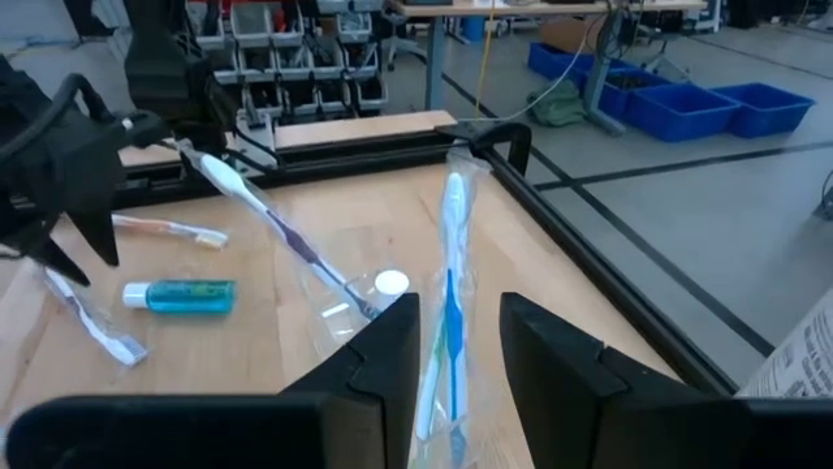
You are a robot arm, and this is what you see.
Prompt: Should the toothbrush seen at (215, 170) go down or up in the frame in order to reach the white cap seen at (134, 293)?
Response: Down.

Prompt: Could you check whether the gripper is right or left of the white cap seen at (134, 293) in this image?
Response: Right.

Prompt: are my fingertips left of the toothbrush seen at (215, 170)? (Y/N)
Response: N.

Prompt: If the gripper moves 47 cm forward, will its fingertips undershoot the toothbrush seen at (215, 170)? (Y/N)
Response: N.

